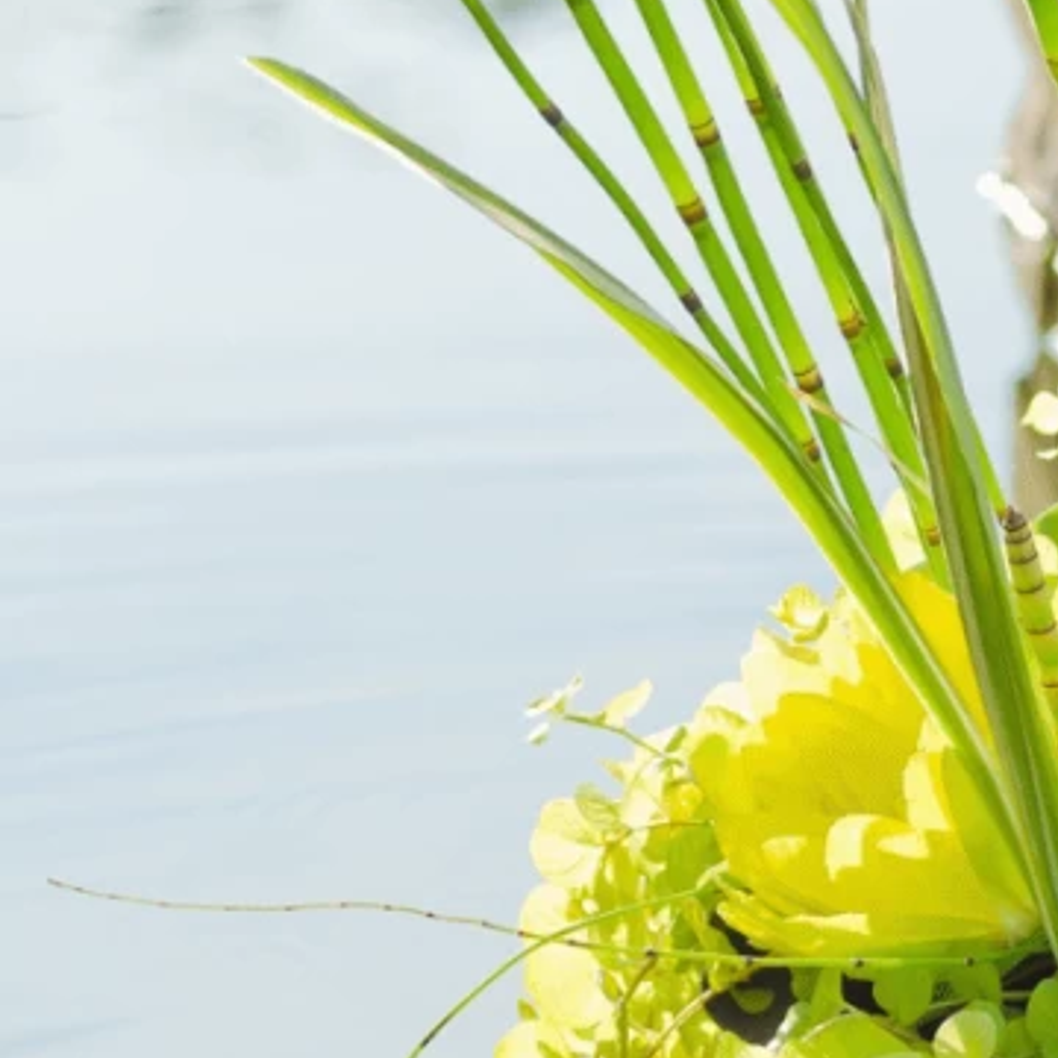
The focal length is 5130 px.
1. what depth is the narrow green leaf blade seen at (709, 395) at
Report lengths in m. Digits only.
1.16
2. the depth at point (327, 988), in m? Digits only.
1.56
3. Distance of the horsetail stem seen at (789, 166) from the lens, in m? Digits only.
1.16
